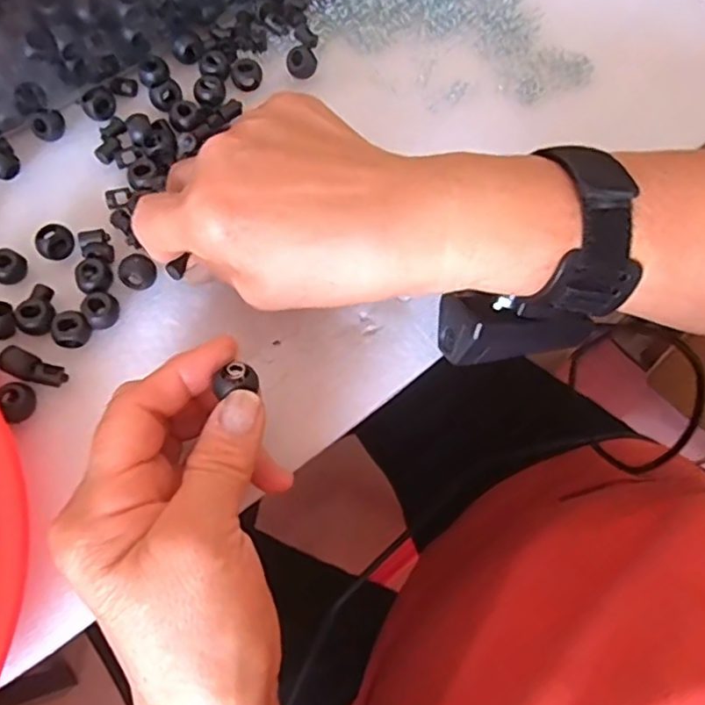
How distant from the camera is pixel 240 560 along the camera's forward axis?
213mm

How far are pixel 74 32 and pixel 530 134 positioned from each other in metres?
0.253

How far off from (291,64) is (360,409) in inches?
8.02

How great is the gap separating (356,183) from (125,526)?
14.4 centimetres

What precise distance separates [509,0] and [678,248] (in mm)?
229

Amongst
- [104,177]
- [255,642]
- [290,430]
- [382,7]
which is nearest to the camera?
[255,642]

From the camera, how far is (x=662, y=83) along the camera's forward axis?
1.435ft

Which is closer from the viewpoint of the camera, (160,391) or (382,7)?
(160,391)

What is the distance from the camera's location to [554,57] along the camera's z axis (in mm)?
376

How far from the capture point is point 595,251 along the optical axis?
242mm

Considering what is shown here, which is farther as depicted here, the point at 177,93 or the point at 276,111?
the point at 177,93

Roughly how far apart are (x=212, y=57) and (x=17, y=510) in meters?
0.262

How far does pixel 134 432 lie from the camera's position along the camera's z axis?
0.224m

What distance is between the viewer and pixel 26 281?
31.2 centimetres

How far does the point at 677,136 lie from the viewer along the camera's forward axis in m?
0.449

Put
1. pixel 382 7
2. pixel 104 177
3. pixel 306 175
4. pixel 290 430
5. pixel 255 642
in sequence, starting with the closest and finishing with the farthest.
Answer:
pixel 255 642
pixel 306 175
pixel 290 430
pixel 104 177
pixel 382 7

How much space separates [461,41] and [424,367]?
209 mm

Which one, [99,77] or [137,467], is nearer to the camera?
[137,467]

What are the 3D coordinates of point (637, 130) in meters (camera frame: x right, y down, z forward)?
(0.208, -0.162, 0.463)

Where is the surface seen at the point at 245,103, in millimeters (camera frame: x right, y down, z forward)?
(-61, -142, 354)

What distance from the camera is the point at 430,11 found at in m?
0.381

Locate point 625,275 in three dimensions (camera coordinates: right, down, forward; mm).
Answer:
(106, -30, 250)

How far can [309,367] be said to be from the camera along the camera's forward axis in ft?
1.007
